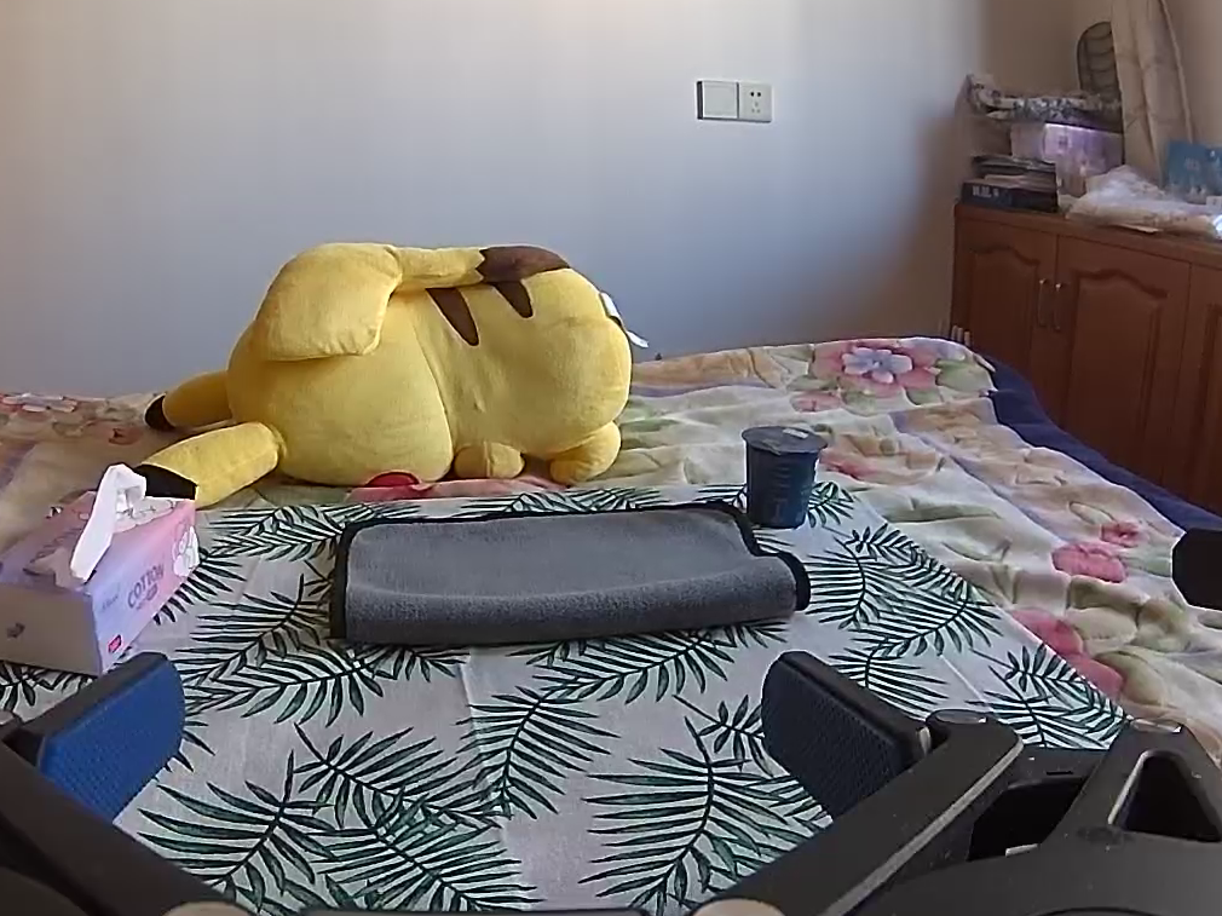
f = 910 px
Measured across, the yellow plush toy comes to 0.214 m.
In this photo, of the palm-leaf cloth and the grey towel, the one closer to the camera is the palm-leaf cloth.
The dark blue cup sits 0.646 m from the camera.
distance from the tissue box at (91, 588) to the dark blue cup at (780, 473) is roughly 0.479 m
